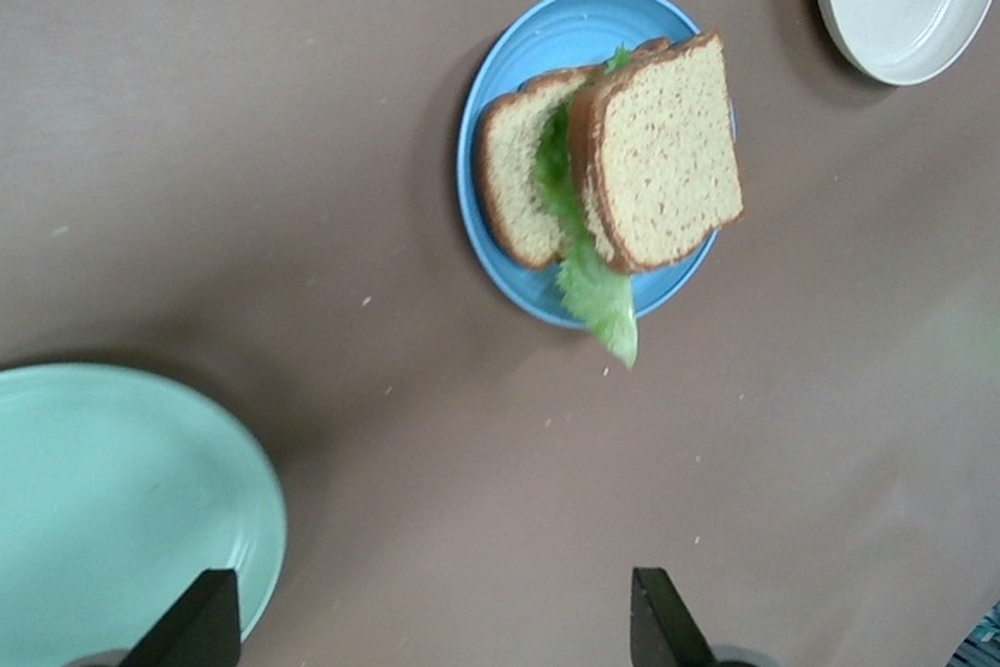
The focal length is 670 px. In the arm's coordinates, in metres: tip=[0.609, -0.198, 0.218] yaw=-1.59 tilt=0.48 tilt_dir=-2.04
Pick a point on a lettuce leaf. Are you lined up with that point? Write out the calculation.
Lettuce leaf: pixel (600, 279)
Spot straight below the gripper: (284, 340)
Error right in the image ≈ 0.167 m
Error up in the image ≈ 0.025 m
Image right, in the arm's axes = (cos(yaw), sin(yaw)) = (cos(-1.59), sin(-1.59)) = (-0.019, -1.000)
Image up, in the arm's axes = (-sin(yaw), cos(yaw)) = (1.000, -0.019)
Move = error right × image right + error up × image up = 0.167 × (-0.019, -1.000) + 0.025 × (1.000, -0.019) = (0.022, -0.167) m
Target = tip + move = (0.609, -0.198) + (0.022, -0.167) = (0.631, -0.365) m
Distance to move = √(0.022² + (-0.167)²) = 0.168 m
Lined up (within 0.02 m)? 0.168 ≥ 0.02, so no
